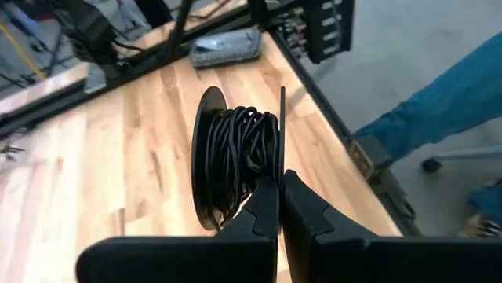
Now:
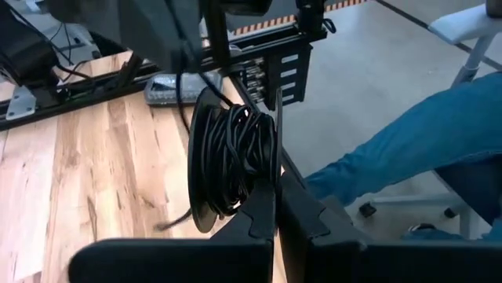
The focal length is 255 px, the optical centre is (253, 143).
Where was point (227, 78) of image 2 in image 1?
[267, 33]
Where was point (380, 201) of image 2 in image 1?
[446, 155]
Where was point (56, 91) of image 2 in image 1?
[118, 64]
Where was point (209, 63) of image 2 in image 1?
[248, 20]
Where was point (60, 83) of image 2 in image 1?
[120, 57]
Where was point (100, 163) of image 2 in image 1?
[158, 123]
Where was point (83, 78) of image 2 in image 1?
[138, 51]
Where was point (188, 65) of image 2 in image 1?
moved
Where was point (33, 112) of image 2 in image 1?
[104, 85]
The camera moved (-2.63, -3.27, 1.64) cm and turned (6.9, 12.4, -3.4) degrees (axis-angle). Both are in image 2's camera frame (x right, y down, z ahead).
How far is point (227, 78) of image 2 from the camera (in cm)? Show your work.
Same point in image 1: (267, 33)
Lens distortion: small
Corrected for the turn = (267, 33) rotated by (-6.9, -12.4, 3.4) degrees = (217, 66)
Disparity in y = 66 - 78 = -12 px
Pixels from centre = 66 - 143 = -77 px
Depth = (focal length * move down - pixels from centre * move ahead) / disparity = (255 * (-3.27) - (-77) * 1.64) / (-12) = (-833.85 - (-126.28)) / (-12) = -707.57 / (-12) = 59.0 cm
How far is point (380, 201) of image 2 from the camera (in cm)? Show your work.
Same point in image 1: (446, 155)
Lens distortion: small
Corrected for the turn = (446, 155) rotated by (-6.9, -12.4, 3.4) degrees = (371, 192)
Disparity in x = 371 - 380 = -9 px, too small to triangulate
Depth by eye: about 102.5 cm
